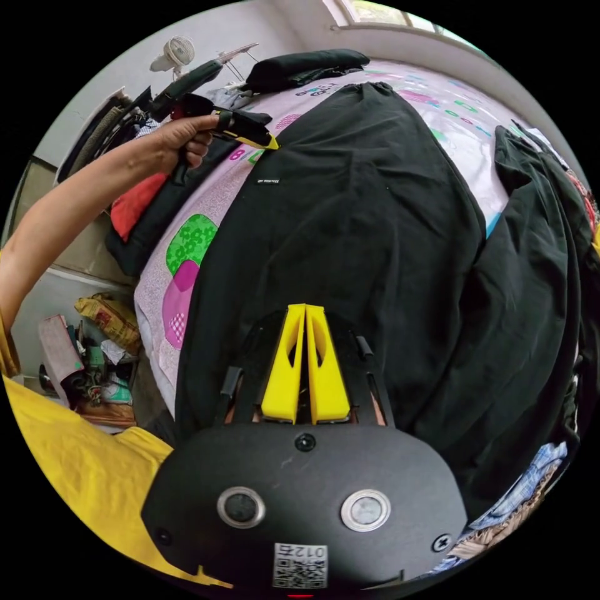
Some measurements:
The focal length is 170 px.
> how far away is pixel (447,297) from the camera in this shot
13.6 centimeters from the camera.
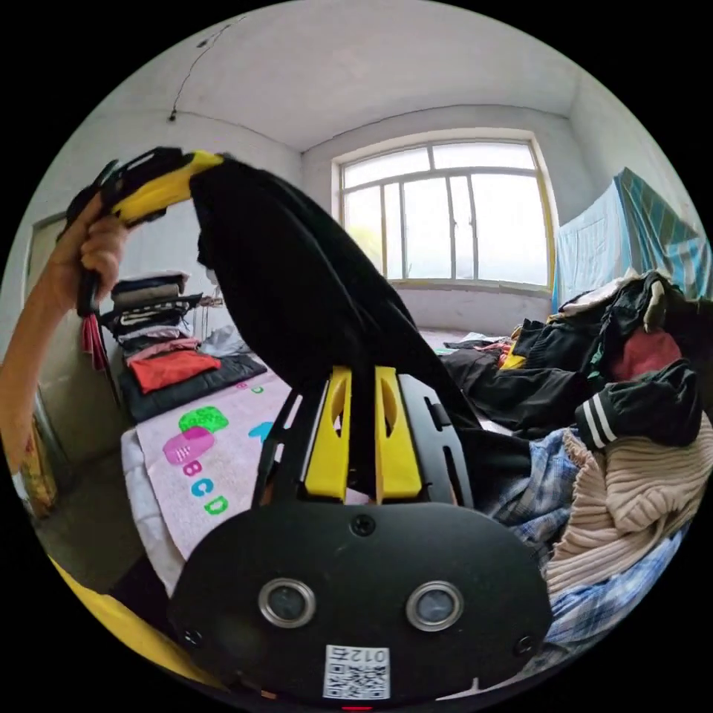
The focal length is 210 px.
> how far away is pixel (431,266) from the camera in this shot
213.9 centimeters from the camera.
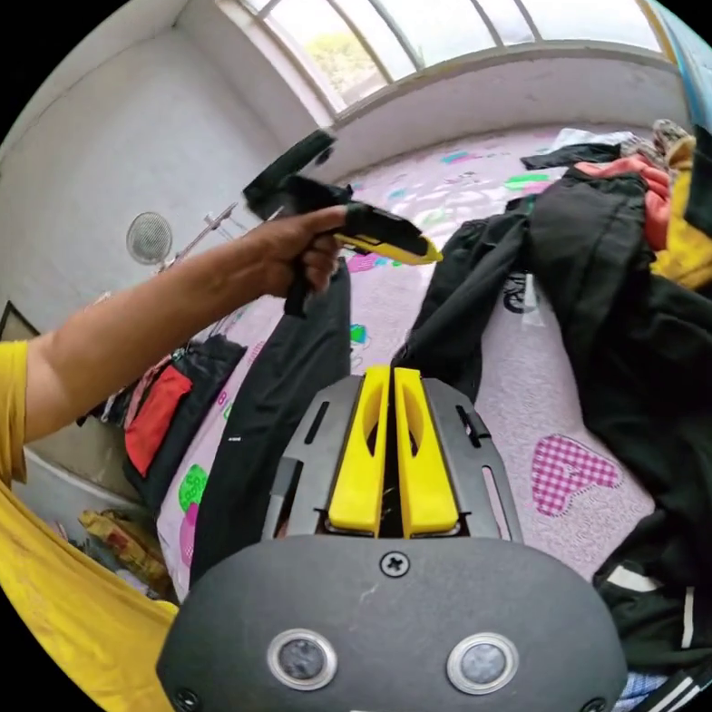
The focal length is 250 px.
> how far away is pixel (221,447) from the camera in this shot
50.2 centimeters from the camera.
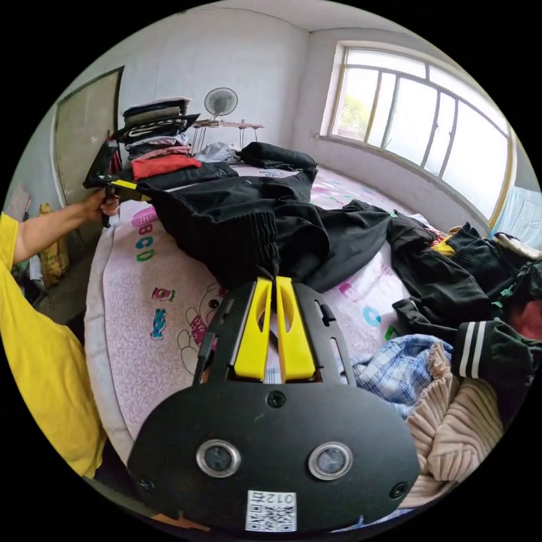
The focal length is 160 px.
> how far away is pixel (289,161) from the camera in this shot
108.8 centimeters from the camera.
